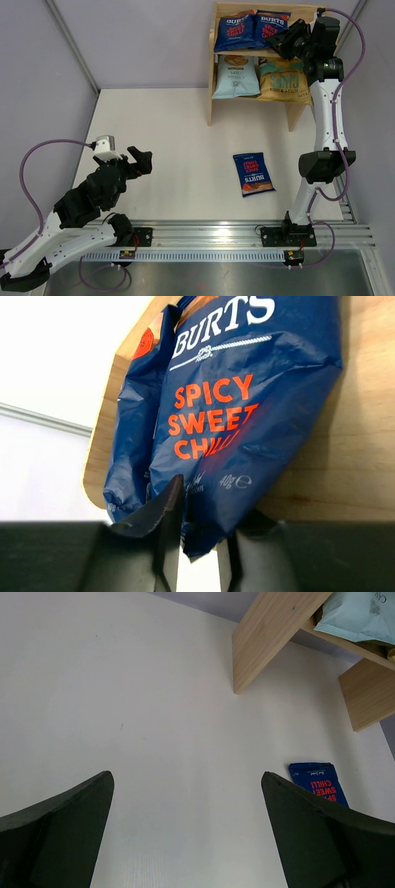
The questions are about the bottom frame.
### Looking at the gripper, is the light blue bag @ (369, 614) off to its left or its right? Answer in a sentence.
Relative to the end effector, the light blue bag @ (369, 614) falls on the right.

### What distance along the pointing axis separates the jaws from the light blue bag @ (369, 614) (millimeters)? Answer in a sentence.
The forward distance from the fingertips along the approach axis to the light blue bag @ (369, 614) is 340 mm.

